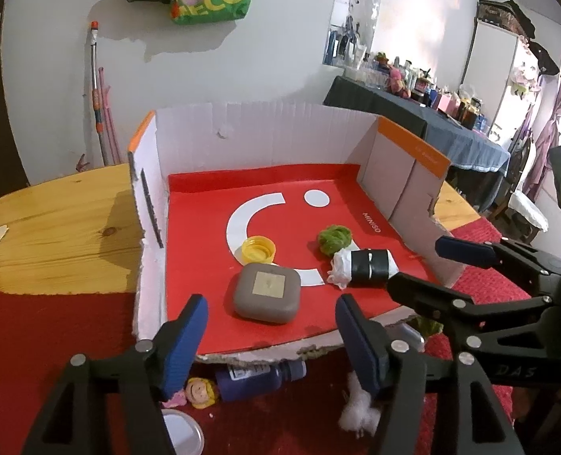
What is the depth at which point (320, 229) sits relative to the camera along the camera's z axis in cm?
26.6

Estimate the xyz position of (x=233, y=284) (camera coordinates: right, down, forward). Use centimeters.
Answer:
(-4.0, 4.8, 19.9)

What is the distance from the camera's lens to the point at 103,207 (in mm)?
256

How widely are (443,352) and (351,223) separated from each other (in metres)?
0.18

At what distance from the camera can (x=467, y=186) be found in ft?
4.79

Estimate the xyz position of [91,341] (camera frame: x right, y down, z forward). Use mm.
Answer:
(-153, 92, 138)

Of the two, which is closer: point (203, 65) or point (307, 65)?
point (203, 65)

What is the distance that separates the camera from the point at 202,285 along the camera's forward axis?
0.634ft

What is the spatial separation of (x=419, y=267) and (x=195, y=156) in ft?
0.90

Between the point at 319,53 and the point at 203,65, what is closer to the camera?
the point at 203,65

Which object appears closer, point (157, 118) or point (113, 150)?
point (157, 118)

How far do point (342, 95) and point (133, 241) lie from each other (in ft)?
4.12

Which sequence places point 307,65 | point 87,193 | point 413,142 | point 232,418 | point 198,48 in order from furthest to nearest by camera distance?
point 307,65, point 198,48, point 87,193, point 413,142, point 232,418

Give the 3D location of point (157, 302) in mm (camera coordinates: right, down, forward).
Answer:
(-92, 56, 162)

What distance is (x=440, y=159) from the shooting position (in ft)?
0.67

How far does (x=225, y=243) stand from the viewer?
9.18 inches

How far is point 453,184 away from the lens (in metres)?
1.54

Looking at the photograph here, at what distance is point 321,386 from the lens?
14.8 cm

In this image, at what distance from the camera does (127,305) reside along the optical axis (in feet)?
0.56

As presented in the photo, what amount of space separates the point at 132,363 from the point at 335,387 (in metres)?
0.14

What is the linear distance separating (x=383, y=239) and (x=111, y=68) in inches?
49.65

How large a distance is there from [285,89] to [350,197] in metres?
1.09

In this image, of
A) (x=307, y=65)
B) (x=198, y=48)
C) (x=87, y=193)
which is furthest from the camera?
(x=307, y=65)
